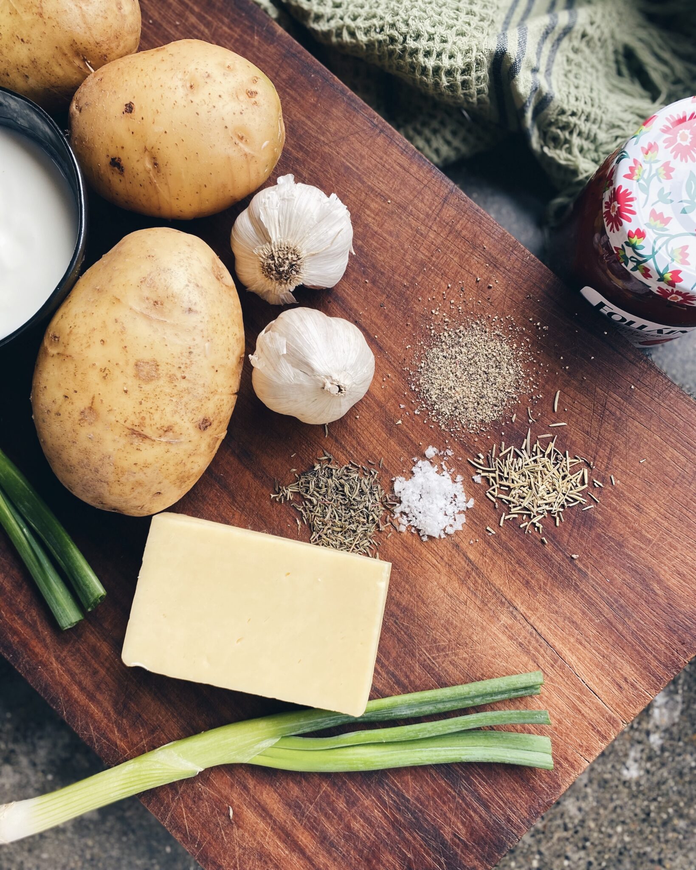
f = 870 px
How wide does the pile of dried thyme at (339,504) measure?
Best guess: 41 millimeters.
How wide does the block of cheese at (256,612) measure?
Best guess: 63 millimeters.
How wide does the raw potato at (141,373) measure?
Best guess: 75 millimeters.
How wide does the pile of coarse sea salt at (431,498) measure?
Best guess: 32 millimeters.
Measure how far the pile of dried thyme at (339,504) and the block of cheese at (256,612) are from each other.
It's about 57 millimeters.
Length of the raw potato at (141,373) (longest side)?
108 millimeters.
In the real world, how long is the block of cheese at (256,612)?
I make the block of cheese at (256,612) about 98 millimeters.
